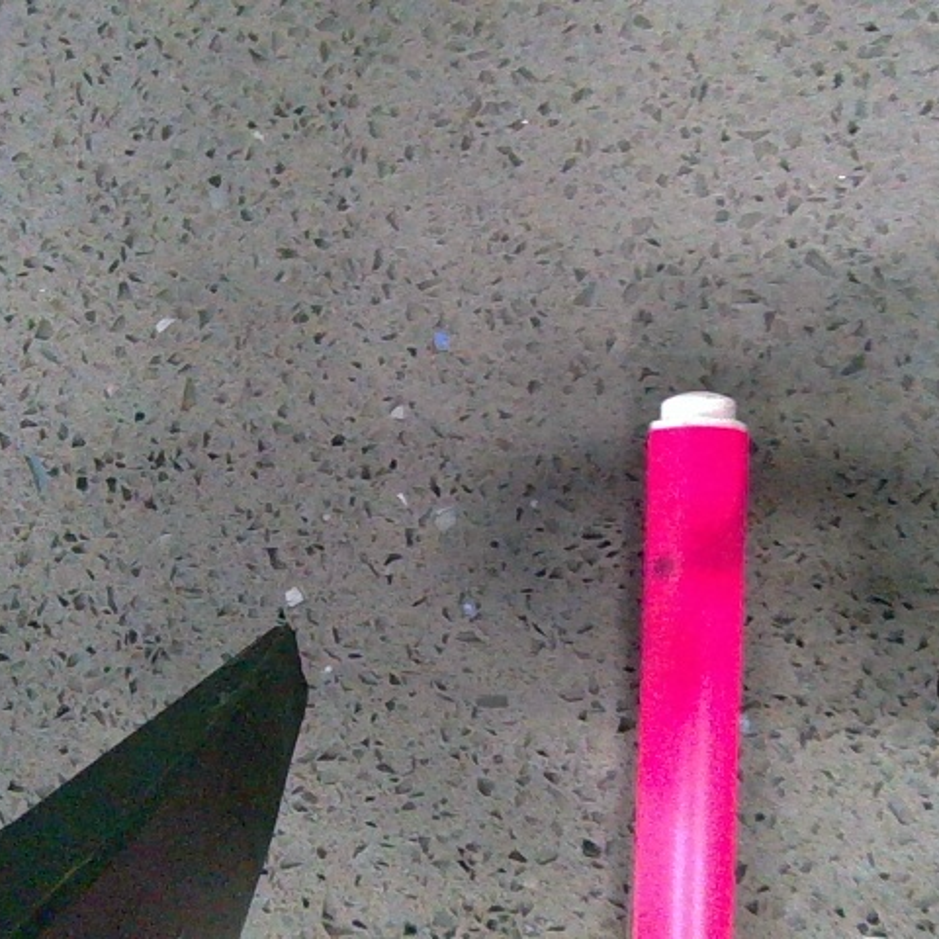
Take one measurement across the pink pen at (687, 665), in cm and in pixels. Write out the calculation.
Actual size ≈ 1.6 cm
Edge pixels: (639, 664), (741, 667)
Apparent size = √((741 − 639)² + (667 − 664)²) = 102 px
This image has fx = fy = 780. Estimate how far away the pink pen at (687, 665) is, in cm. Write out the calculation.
Depth = focal length × actual size / apparent size = 780 × 1.6 / 102 = 12.2 cm
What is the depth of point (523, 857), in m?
0.129
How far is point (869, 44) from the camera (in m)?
0.136
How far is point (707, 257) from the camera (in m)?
0.134
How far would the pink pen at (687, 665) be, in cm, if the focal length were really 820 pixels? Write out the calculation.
Depth = focal length × actual size / apparent size = 820 × 1.6 / 102 = 12.9 cm
